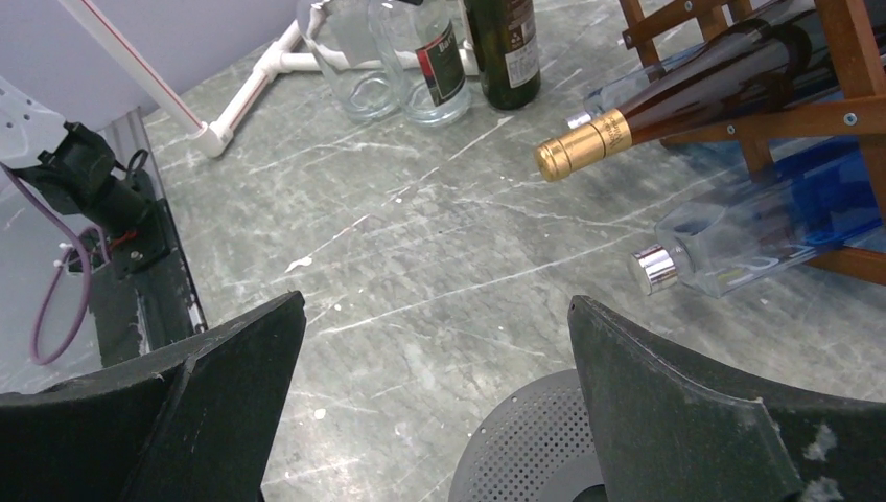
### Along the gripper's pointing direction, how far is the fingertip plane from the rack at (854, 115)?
~147 millimetres.

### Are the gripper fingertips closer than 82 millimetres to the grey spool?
No.

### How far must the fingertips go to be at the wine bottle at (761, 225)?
~272 millimetres.

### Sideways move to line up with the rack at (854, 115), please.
240 millimetres right.

